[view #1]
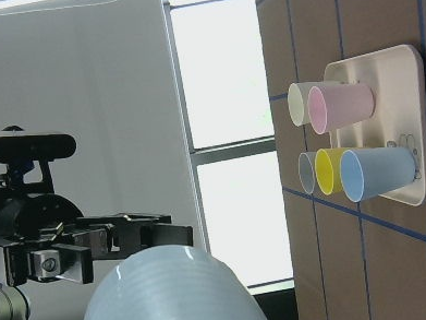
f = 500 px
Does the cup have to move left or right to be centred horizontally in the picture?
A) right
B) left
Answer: B
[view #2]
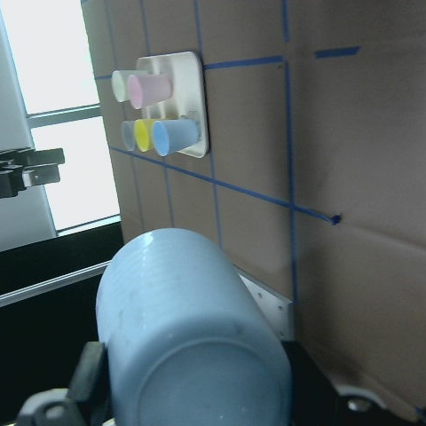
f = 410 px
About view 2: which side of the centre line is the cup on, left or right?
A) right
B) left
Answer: B
